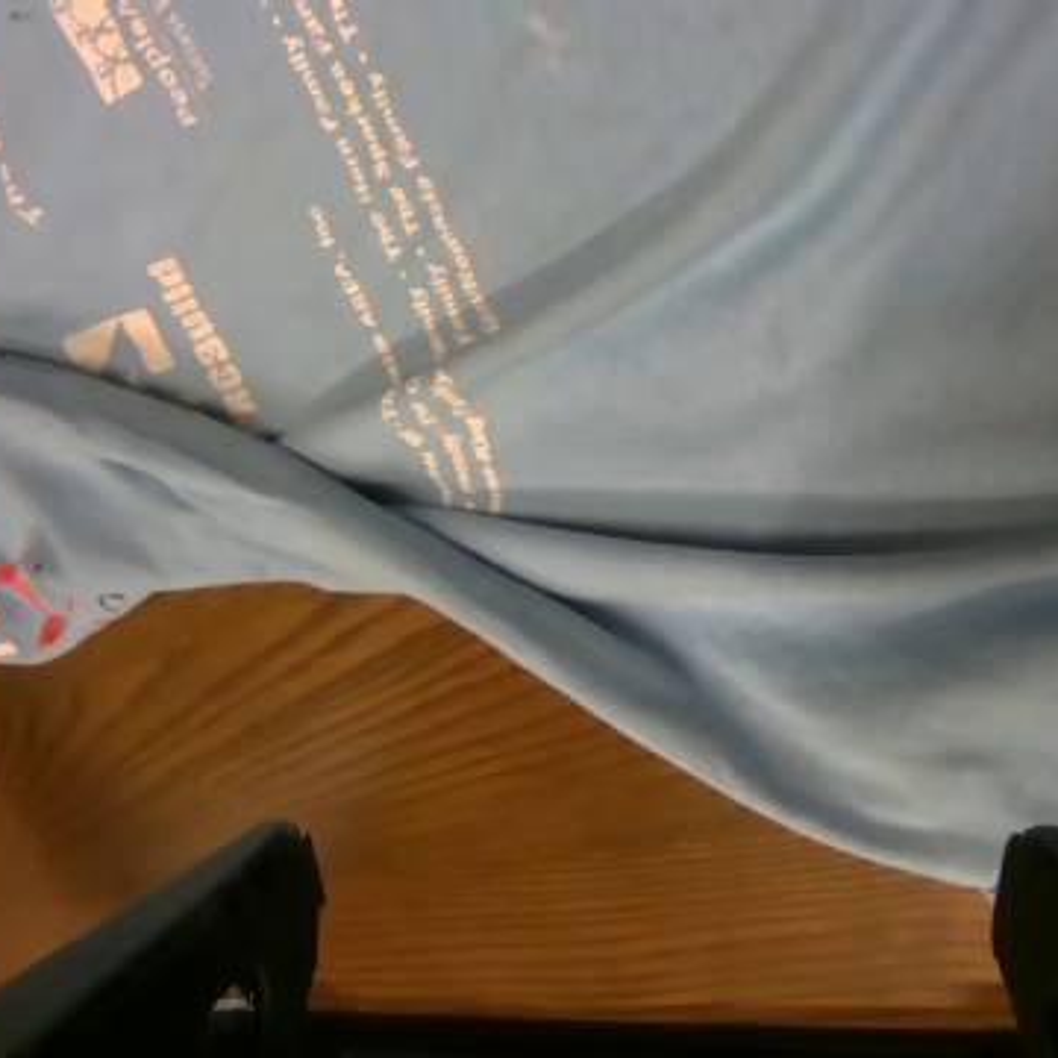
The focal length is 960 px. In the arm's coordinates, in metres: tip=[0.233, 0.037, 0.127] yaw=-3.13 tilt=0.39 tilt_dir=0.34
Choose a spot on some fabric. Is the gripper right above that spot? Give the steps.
Fabric: at (941, 377)
Going straight down, the gripper lands at: (892, 374)
Gap right in the image ≈ 0.010 m
Gap up in the image ≈ 0.001 m
Image right, in the arm's axes = (cos(yaw), sin(yaw)) = (cos(-3.13), sin(-3.13)) = (-1.000, -0.012)
Image up, in the arm's axes = (-sin(yaw), cos(yaw)) = (0.012, -1.000)
Move = gap right × image right + gap up × image up = 0.010 × (-1.000, -0.012) + 0.001 × (0.012, -1.000) = (-0.010, -0.001) m
Target = tip + move = (0.233, 0.037) + (-0.010, -0.001) = (0.223, 0.036) m
Length of the move = √((-0.010)² + (-0.001)²) = 0.010 m
Lined up (within 0.02 m)? 0.010 < 0.02, so yes
